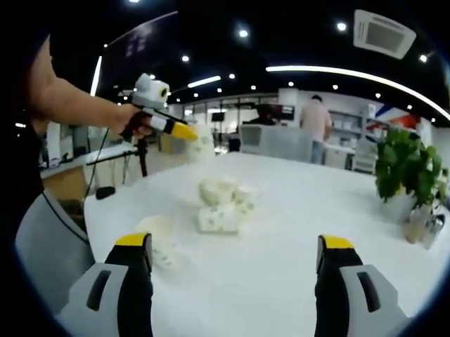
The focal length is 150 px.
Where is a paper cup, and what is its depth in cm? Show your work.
Location: (219, 219)
Opposite edges: (197, 218), (238, 218)
Span in the image = 238 − 197 = 41 px
True span ≈ 8.8 cm
Depth = focal length × true span ÷ span in the image = 150 × 8.8 ÷ 41 = 32.2 cm
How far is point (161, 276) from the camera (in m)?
0.187
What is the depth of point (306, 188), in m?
0.566
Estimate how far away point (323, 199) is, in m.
0.471
